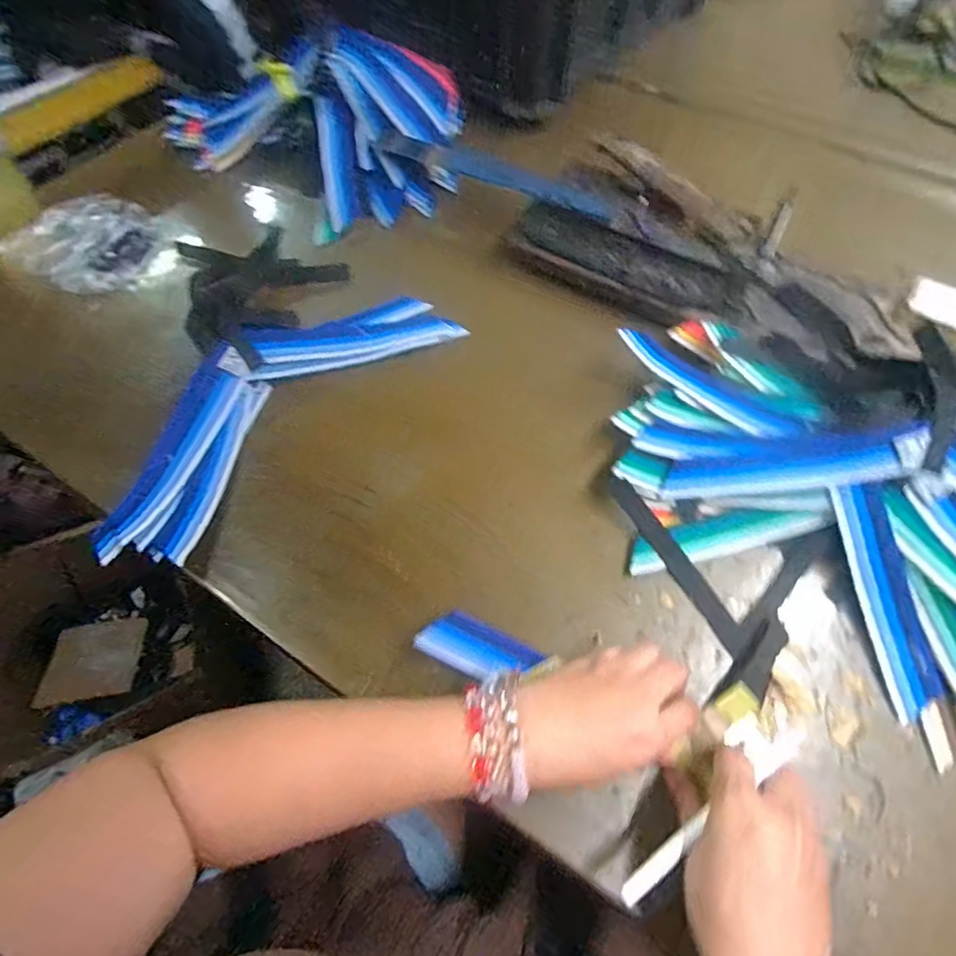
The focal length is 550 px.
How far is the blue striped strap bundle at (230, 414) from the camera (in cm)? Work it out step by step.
Edge pixels: (96, 559), (418, 299)
Real span ≈ 37.6 cm
Span in the image = sqrt((418 - 96)^2 + (559 - 299)^2) = 414 px
Depth = focal length * real span / span in the image = 550 * 37.6 / 414 = 50.0 cm
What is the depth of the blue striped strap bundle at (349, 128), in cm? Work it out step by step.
Edge pixels: (163, 132), (460, 132)
Real span ≈ 36.2 cm
Span in the image = 460 - 163 = 297 px
Depth = focal length * real span / span in the image = 550 * 36.2 / 297 = 67.0 cm
